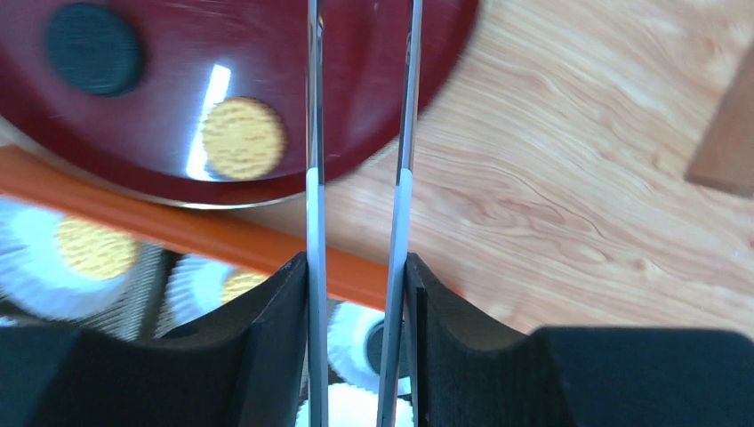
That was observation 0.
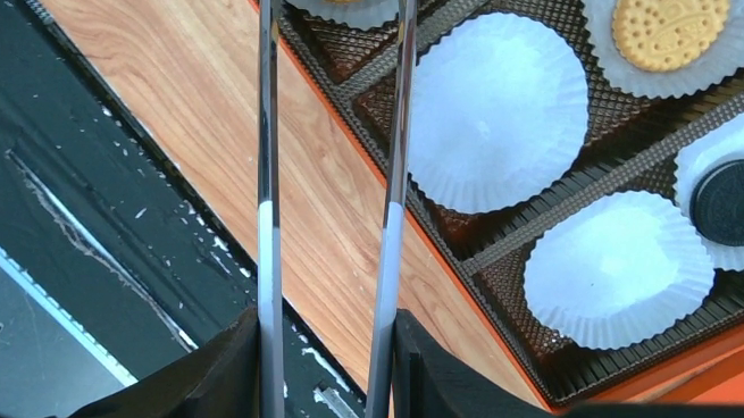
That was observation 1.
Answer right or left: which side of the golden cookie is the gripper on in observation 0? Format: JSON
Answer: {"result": "right"}
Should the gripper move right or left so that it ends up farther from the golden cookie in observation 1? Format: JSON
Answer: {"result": "left"}
